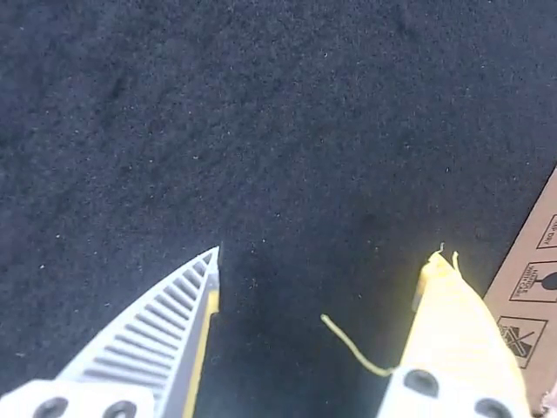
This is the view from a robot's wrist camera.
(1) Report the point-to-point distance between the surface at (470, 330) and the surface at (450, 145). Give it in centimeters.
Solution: 13.3 cm
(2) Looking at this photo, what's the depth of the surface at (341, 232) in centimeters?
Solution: 17.8 cm
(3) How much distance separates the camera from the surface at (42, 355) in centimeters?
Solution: 14.0 cm
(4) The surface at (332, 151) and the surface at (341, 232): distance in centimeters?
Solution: 3.8 cm
